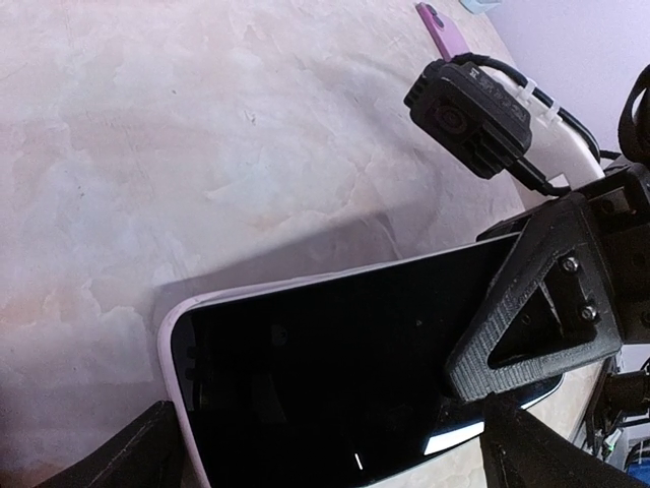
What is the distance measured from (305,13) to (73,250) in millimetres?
191

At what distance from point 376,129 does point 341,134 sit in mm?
30

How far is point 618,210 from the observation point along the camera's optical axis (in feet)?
0.36

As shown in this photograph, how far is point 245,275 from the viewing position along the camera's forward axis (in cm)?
12.7

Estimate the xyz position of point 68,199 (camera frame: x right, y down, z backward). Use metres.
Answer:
(-0.083, -0.015, -0.095)

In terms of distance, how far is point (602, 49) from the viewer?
1.440 feet

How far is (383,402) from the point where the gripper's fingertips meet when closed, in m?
0.02

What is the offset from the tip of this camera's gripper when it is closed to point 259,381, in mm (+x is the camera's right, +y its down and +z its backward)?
(-20, -12, -2)

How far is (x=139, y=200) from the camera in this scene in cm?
11.0

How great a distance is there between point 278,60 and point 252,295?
0.418 feet

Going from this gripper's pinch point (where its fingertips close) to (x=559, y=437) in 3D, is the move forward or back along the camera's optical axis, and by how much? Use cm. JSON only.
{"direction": "back", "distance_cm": 3.1}

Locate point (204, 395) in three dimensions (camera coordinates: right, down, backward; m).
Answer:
(-0.035, 0.043, -0.093)

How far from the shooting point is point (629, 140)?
0.457 feet

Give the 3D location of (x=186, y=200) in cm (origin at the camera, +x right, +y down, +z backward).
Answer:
(-5.0, -1.6, -12.1)

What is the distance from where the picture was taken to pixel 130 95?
116 millimetres

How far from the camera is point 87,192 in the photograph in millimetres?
100

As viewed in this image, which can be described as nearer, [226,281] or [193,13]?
[226,281]

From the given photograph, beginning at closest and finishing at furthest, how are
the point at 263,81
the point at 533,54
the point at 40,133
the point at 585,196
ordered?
the point at 40,133 → the point at 585,196 → the point at 263,81 → the point at 533,54

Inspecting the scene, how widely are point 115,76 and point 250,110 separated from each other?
6.1cm

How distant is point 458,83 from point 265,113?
0.08m

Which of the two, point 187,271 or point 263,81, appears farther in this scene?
point 263,81

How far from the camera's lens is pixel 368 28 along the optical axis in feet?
0.77

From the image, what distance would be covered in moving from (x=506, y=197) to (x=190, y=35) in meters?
0.27

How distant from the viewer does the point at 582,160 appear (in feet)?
0.41

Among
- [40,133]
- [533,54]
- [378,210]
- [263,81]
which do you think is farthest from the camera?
[533,54]

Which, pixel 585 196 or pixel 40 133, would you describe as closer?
pixel 40 133

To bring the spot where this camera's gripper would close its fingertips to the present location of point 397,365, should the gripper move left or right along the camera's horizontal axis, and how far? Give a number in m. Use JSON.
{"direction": "right", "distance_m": 0.021}
